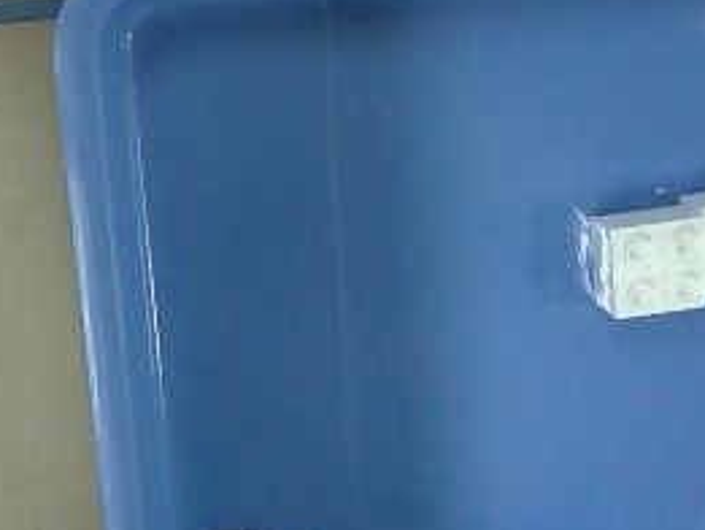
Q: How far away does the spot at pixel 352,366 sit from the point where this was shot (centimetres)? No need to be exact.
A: The camera is 46 cm from the spot at pixel 352,366.
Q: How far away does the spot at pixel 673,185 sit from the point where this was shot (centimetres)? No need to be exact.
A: The camera is 46 cm from the spot at pixel 673,185.
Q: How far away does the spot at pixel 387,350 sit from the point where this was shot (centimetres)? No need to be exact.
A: The camera is 46 cm from the spot at pixel 387,350.
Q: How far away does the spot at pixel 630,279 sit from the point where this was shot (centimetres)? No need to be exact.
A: The camera is 44 cm from the spot at pixel 630,279.
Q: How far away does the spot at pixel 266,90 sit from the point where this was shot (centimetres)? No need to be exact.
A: The camera is 42 cm from the spot at pixel 266,90.
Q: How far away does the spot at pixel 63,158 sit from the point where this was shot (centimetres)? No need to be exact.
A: The camera is 42 cm from the spot at pixel 63,158.
